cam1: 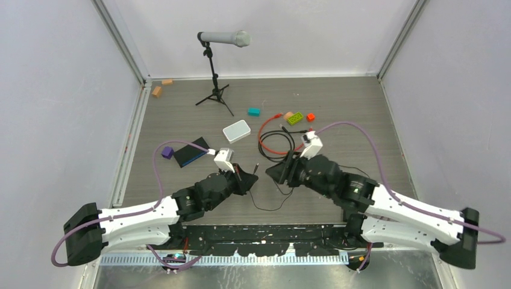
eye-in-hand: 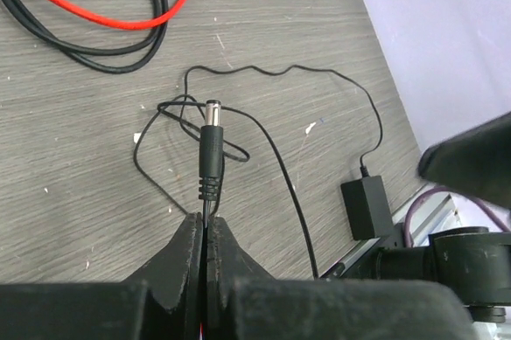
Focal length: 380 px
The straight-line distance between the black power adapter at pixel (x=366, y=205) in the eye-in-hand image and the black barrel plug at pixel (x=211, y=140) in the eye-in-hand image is 35.5 cm.
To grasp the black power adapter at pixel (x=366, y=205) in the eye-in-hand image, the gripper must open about 5.1 cm.
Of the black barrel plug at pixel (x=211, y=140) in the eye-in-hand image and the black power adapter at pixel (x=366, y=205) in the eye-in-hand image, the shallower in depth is the black barrel plug.
